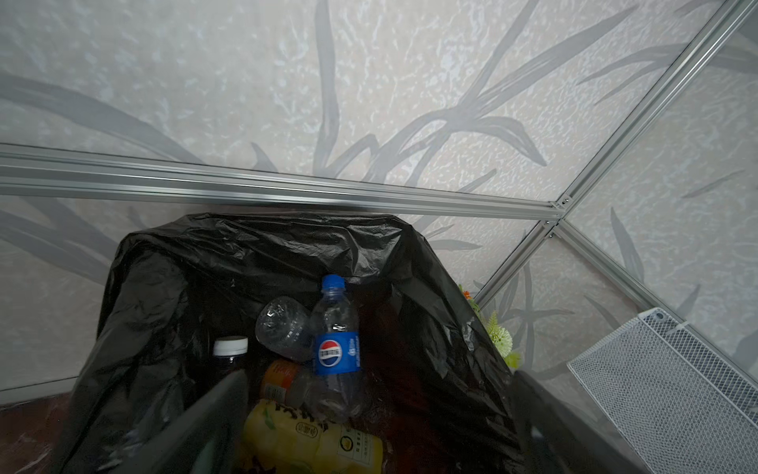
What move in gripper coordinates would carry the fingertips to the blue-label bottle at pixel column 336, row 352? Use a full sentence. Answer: In the end effector's own frame, reaching the blue-label bottle at pixel column 336, row 352 takes a move of 0.05 m left, 0.19 m down and 0.18 m forward.
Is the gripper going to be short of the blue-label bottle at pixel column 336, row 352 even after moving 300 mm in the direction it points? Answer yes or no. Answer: No.
